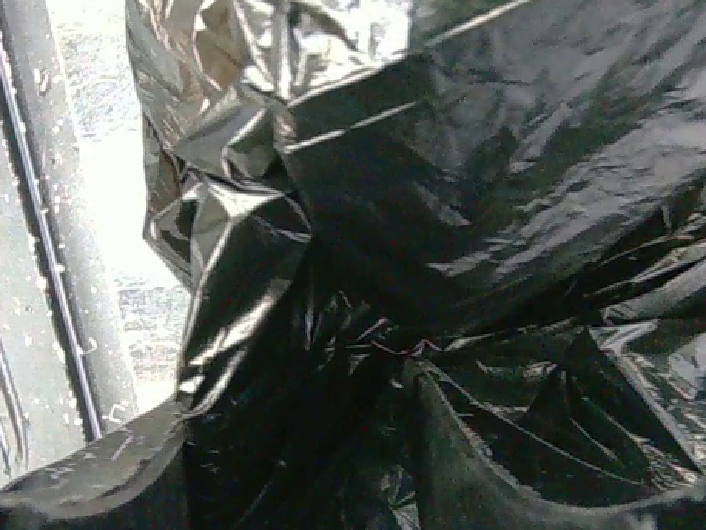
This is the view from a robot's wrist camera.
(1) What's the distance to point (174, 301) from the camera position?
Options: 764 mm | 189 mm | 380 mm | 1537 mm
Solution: 380 mm
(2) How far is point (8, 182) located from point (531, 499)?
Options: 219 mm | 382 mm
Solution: 382 mm
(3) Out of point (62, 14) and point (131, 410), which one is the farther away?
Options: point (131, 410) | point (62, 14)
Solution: point (131, 410)
